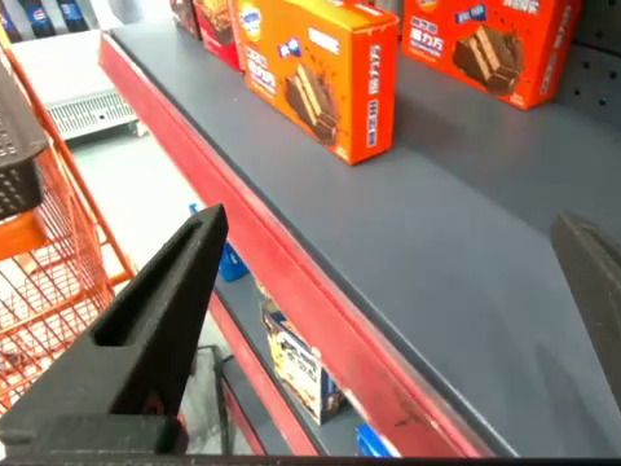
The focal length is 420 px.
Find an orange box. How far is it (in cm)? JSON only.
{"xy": [497, 43], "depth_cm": 41.2}
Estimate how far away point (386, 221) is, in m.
0.30
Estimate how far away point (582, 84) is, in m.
0.41
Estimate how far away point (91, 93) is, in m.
1.62
